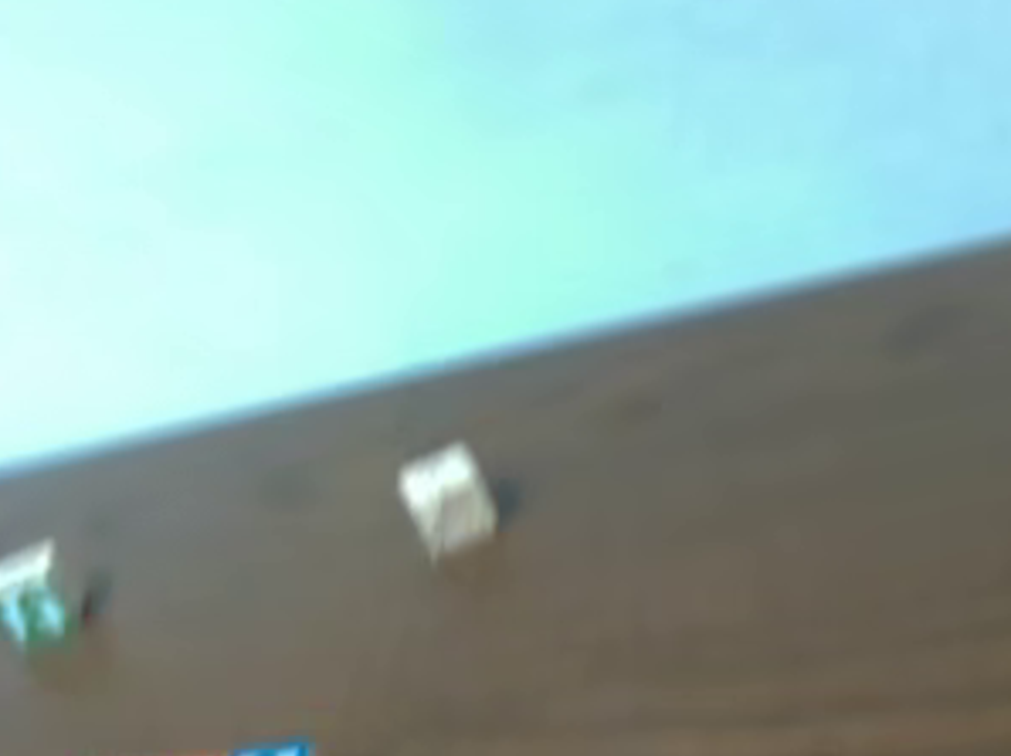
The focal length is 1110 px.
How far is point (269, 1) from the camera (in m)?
0.57
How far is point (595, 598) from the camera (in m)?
0.42
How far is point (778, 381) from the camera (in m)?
0.52
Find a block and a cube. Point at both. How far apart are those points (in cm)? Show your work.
Block: pixel (439, 483), depth ~ 45.8 cm
Cube: pixel (32, 594), depth ~ 49.8 cm
Difference across the image ~ 19.9 cm
Depth difference = 49.8 - 45.8 = 4.0 cm
Distance = sqrt(difference across the image**2 + depth difference**2) = sqrt(19.9**2 + 4.0**2) = 20.3 cm
